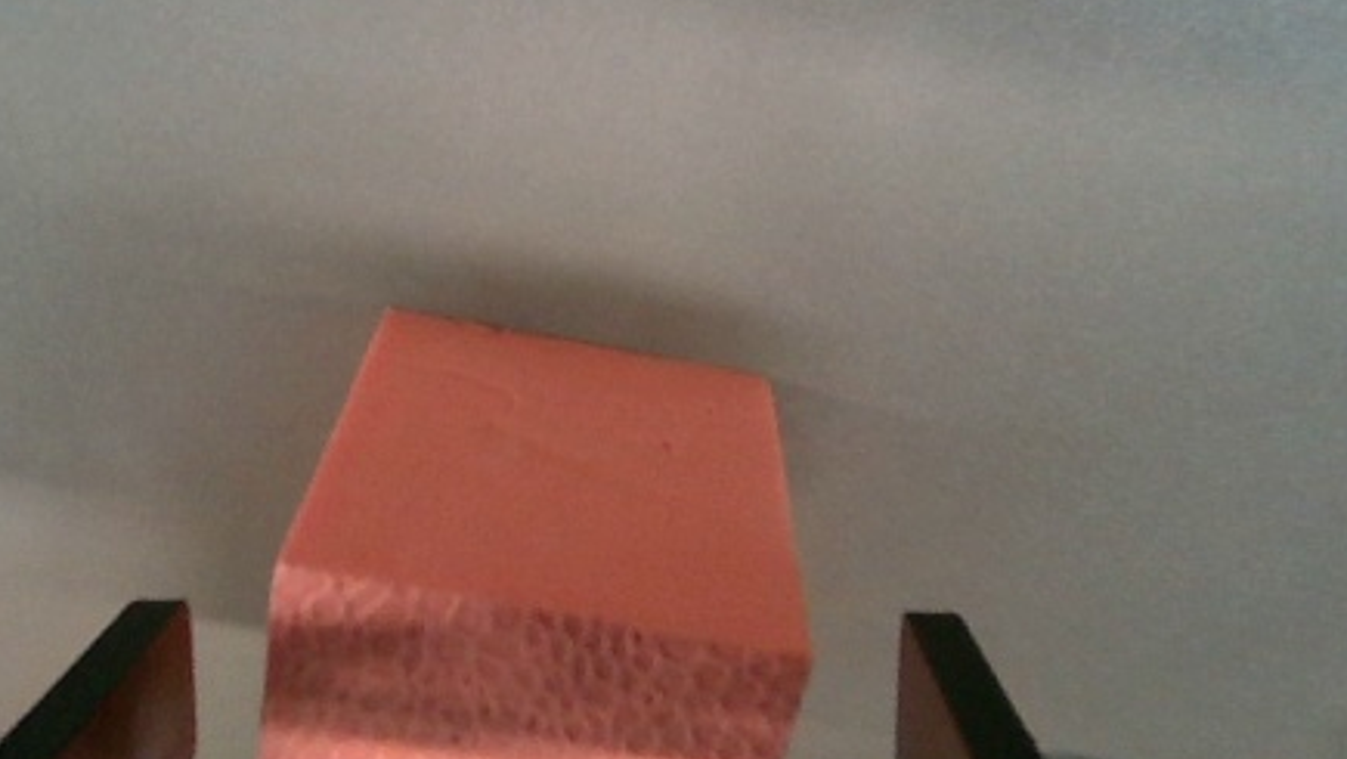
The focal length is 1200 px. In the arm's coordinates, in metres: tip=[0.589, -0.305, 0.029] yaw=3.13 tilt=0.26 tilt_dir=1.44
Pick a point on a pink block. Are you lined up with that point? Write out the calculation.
Pink block: pixel (540, 655)
Where the gripper would land: (547, 671)
Offset right in the image ≈ 0.003 m
Offset up in the image ≈ 0.027 m
Image right, in the arm's axes = (cos(yaw), sin(yaw)) = (cos(3.13), sin(3.13)) = (-1.000, 0.012)
Image up, in the arm's axes = (-sin(yaw), cos(yaw)) = (-0.012, -1.000)
Move = offset right × image right + offset up × image up = 0.003 × (-1.000, 0.012) + 0.027 × (-0.012, -1.000) = (-0.003, -0.027) m
New position = tip + move = (0.589, -0.305) + (-0.003, -0.027) = (0.586, -0.332) m
Distance to move = √((-0.003)² + (-0.027)²) = 0.027 m
Lined up (within 0.02 m)? 0.027 ≥ 0.02, so no
